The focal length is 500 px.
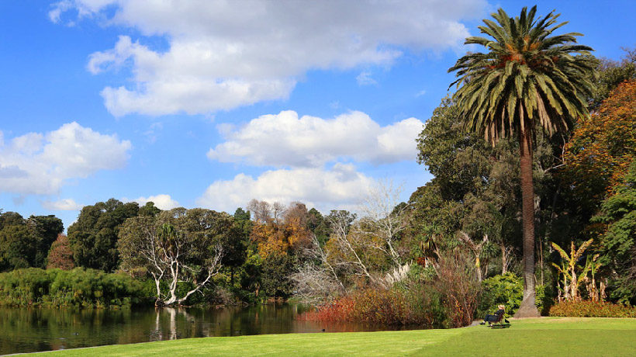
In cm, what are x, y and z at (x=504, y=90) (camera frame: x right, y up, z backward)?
(1042, 492, -2809)

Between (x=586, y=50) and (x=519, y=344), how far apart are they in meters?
19.8

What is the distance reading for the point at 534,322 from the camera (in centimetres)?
2314

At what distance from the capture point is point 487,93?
28375mm

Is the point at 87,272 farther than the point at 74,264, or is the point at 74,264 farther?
the point at 74,264

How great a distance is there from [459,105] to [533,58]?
4.82 meters

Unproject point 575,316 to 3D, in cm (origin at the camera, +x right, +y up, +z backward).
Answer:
(1377, -737, -2694)

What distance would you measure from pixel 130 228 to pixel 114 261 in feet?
62.1

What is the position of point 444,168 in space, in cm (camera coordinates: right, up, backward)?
(988, 82, -3919)

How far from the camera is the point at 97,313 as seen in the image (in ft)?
150

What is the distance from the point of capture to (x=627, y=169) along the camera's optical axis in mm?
30484

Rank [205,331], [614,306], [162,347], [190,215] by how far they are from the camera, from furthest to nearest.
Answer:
1. [190,215]
2. [205,331]
3. [614,306]
4. [162,347]

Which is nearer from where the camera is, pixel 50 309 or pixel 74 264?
pixel 50 309

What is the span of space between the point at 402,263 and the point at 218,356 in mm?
28051

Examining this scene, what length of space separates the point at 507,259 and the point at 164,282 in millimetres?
37211

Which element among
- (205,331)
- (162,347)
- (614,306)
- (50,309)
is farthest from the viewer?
(50,309)

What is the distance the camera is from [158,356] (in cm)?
1500

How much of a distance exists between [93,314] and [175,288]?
1238 cm

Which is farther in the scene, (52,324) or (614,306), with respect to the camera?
(52,324)

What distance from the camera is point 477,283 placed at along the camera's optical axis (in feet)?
94.0

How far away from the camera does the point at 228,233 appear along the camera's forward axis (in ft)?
197

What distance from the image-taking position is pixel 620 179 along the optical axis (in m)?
29.9

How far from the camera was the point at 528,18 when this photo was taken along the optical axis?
2783cm
